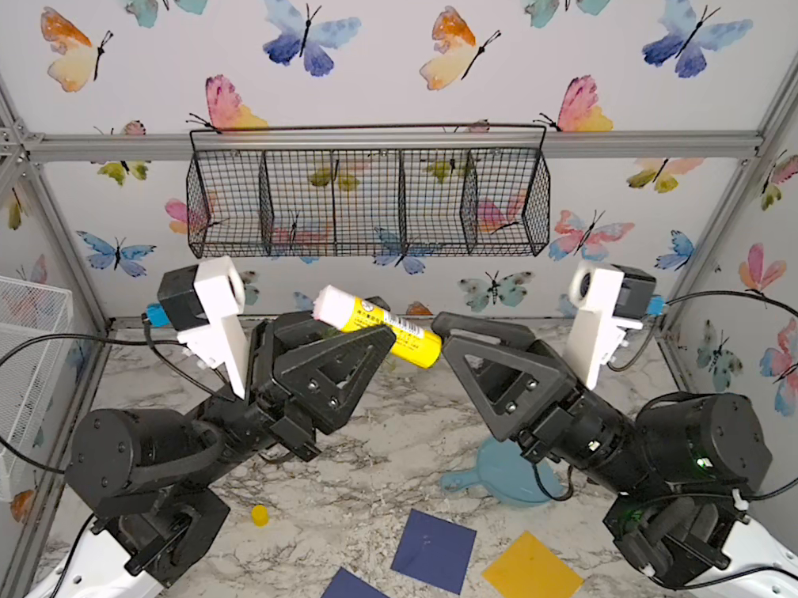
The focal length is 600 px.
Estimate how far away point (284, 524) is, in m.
0.96
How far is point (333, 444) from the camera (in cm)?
105.1
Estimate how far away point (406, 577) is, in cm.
90.1
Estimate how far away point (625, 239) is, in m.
1.12
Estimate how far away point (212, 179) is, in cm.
97.9
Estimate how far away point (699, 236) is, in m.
1.11
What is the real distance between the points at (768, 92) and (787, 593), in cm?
82.6
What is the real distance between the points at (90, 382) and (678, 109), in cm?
114.3
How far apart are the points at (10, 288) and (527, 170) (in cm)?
78.3
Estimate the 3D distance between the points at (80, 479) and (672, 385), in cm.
109.0
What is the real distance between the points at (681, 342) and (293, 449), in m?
1.12
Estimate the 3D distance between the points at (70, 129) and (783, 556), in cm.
106.3
